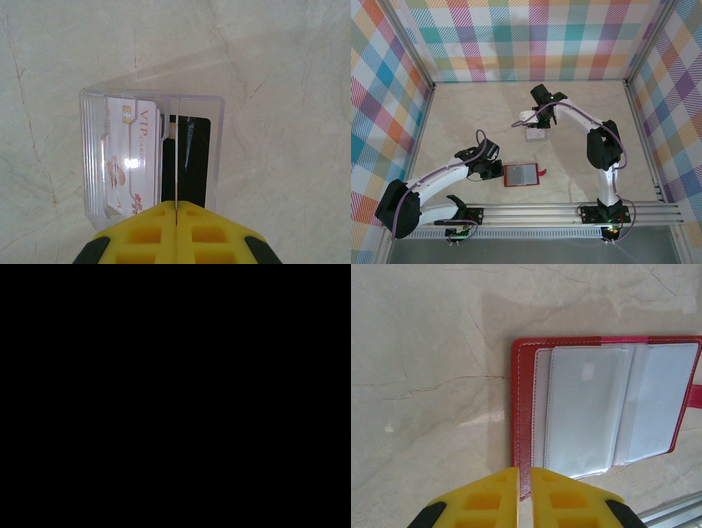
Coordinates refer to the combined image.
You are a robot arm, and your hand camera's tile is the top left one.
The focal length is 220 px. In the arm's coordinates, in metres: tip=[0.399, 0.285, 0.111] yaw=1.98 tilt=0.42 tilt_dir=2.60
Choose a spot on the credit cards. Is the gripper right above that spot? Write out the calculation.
Credit cards: pixel (137, 154)
Where the gripper would land: (158, 187)
Offset right in the image ≈ -0.008 m
Offset up in the image ≈ 0.016 m
Image right, in the arm's axes = (cos(yaw), sin(yaw)) = (cos(1.98), sin(1.98)) = (-0.398, 0.917)
Image up, in the arm's axes = (-sin(yaw), cos(yaw)) = (-0.917, -0.398)
Move = offset right × image right + offset up × image up = -0.008 × (-0.398, 0.917) + 0.016 × (-0.917, -0.398) = (-0.011, -0.014) m
New position = tip + move = (0.399, 0.285) + (-0.011, -0.014) = (0.388, 0.271) m
Length of the move = √((-0.011)² + (-0.014)²) = 0.018 m
Lined up (within 0.02 m)? 0.018 < 0.02, so yes
